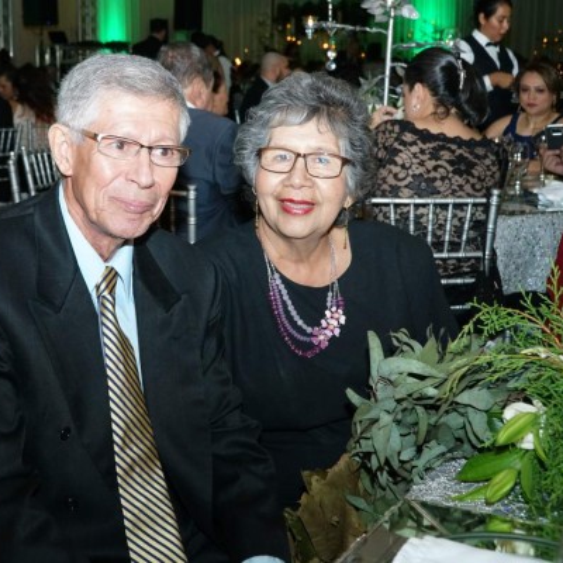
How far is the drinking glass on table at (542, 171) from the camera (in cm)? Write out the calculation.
Endpoints: (542, 130), (542, 184)
Physical size ≈ 23.6 cm
Size in pixels = 184 - 130 = 54 px
Focal length ≈ 1060 px
Distance = focal length × physical size / size in pixels = 1060 × 23.6 / 54 = 463.3 cm
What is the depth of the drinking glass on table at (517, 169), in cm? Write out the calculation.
Endpoints: (519, 142), (514, 195)
Physical size ≈ 21.9 cm
Size in pixels = √((519 - 514)² + (195 - 142)²) = 53 px
Distance = focal length × physical size / size in pixels = 1060 × 21.9 / 53 = 438.0 cm
